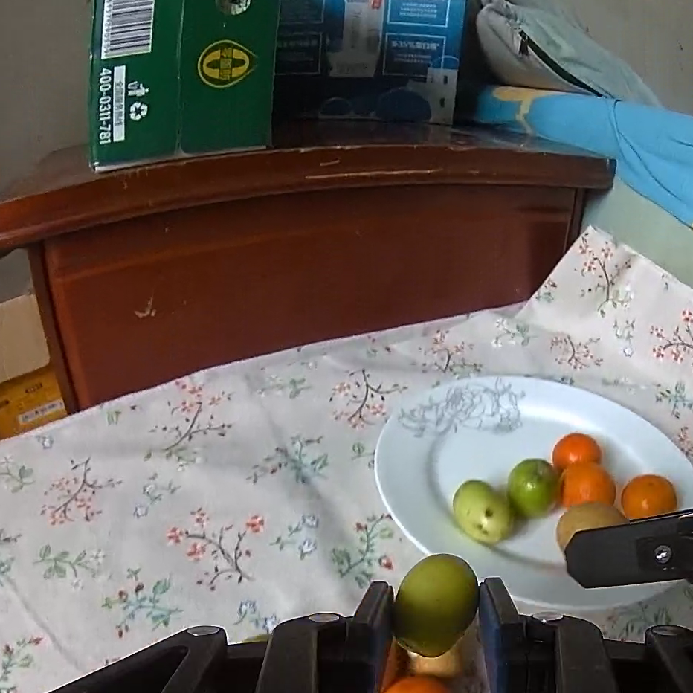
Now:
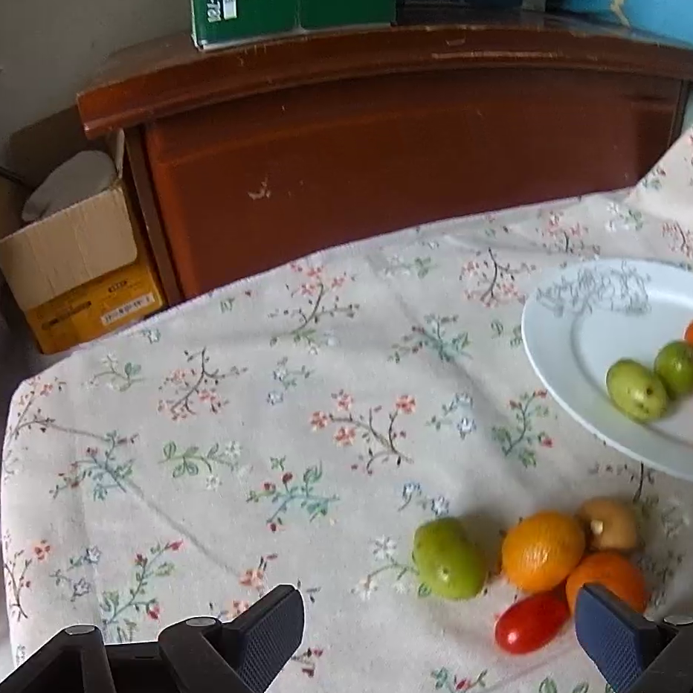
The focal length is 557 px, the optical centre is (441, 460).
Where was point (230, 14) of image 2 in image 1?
[119, 137]
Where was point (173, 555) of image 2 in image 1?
[34, 649]
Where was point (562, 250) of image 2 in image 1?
[440, 369]
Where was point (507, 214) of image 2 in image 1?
[392, 333]
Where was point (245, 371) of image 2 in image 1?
[119, 483]
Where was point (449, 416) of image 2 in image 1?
[293, 536]
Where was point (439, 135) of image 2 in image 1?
[318, 256]
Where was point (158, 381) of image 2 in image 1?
[45, 486]
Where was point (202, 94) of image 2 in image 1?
[91, 214]
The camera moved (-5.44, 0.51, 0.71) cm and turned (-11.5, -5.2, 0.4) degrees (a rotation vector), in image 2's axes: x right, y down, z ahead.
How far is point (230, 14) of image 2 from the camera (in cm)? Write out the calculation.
Match in image 1: (119, 137)
Lens distortion: too large to triangulate
Depth ≈ 20.8 cm
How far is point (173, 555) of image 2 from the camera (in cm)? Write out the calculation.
Match in image 1: (34, 649)
Lens distortion: too large to triangulate
Depth ≈ 22.6 cm
